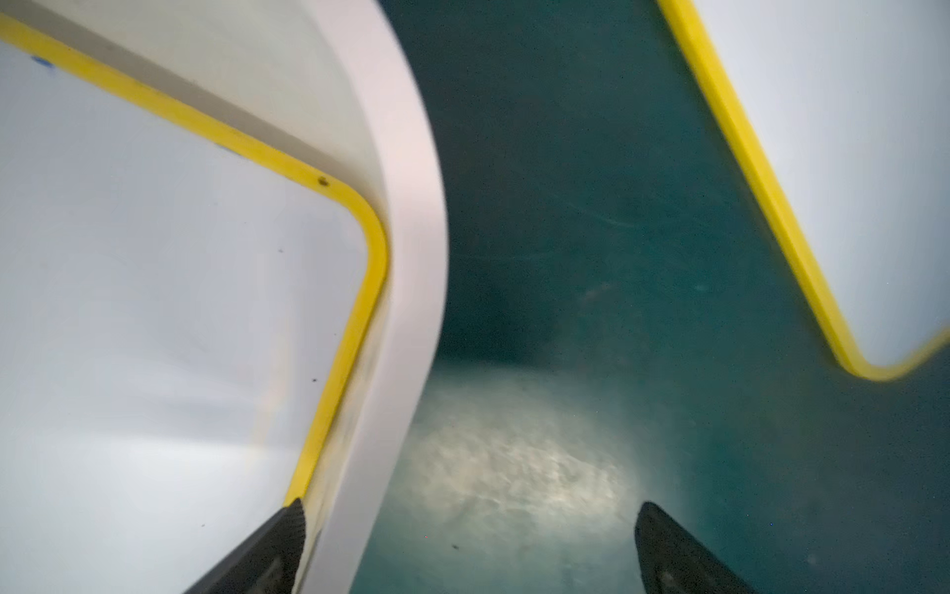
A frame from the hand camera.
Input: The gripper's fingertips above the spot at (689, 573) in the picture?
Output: Yes.
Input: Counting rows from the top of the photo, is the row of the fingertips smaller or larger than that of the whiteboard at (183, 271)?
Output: The row number is larger for the fingertips.
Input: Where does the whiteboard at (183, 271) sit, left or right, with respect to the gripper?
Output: Hmm, left.
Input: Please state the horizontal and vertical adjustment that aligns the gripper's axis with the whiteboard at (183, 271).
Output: Move the gripper 3.5 in left and 2.1 in up.
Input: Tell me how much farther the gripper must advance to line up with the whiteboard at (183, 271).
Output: Estimated 1.4 in.
